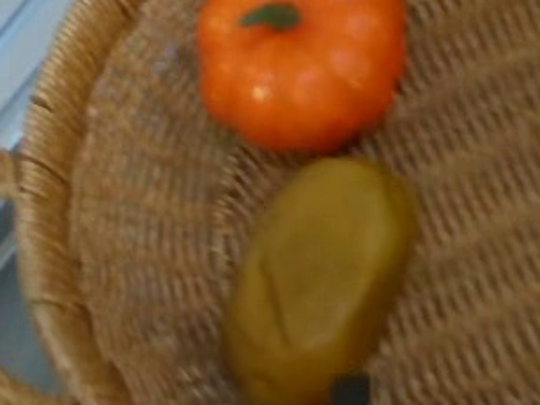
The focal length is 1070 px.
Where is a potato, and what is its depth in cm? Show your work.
Pixel: (324, 262)
Edges: (245, 258), (386, 315)
Size in pixels = sqrt((386 - 245)^2 + (315 - 258)^2) = 152 px
Physical size ≈ 5.0 cm
Depth = focal length * physical size / size in pixels = 1070 * 5.0 / 152 = 35.2 cm
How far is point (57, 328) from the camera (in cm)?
34.5
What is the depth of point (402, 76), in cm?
42.6
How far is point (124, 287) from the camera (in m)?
0.391
